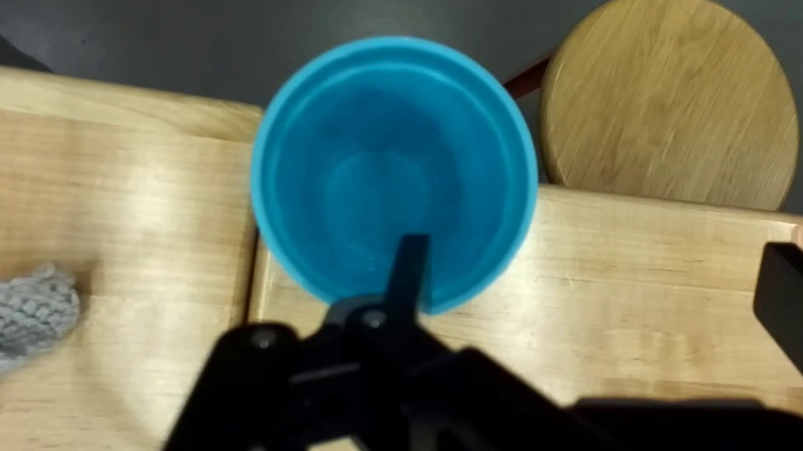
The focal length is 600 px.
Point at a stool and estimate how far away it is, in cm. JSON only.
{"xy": [671, 99], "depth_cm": 70.3}
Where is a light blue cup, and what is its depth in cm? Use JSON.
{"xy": [373, 148], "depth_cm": 26.6}
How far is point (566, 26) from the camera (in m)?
1.449
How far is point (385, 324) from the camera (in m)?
0.111
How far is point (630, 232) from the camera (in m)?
0.335
